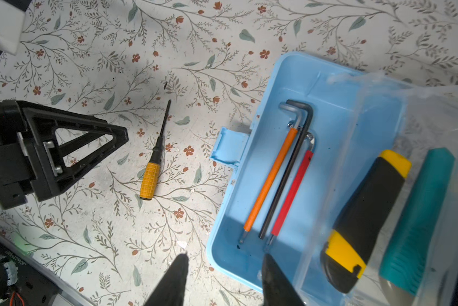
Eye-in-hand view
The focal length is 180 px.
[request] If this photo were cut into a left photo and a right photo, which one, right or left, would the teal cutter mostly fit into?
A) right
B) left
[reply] A)
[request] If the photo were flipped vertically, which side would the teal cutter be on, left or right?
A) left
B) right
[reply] B)
